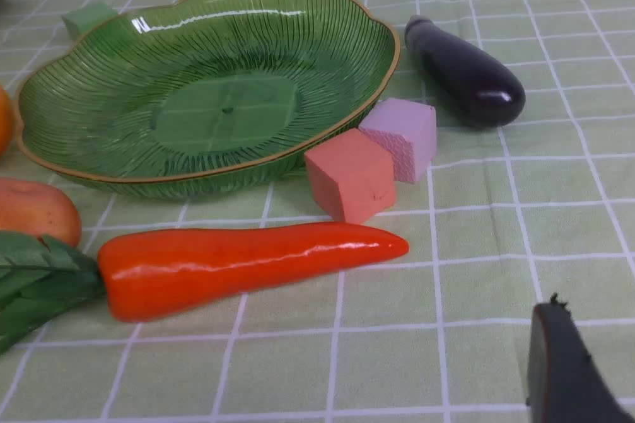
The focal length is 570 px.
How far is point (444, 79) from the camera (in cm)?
37.2
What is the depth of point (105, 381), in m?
0.255
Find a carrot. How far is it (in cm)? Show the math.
Location: (170, 269)
Endpoints: (105, 285), (352, 223)
Size in the image = sqrt((352 - 105)^2 + (285 - 223)^2) = 255 px
Actual size ≈ 11.5 cm
Distance = focal length * actual size / size in the image = 570 * 11.5 / 255 = 25.7 cm
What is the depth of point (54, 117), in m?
0.375
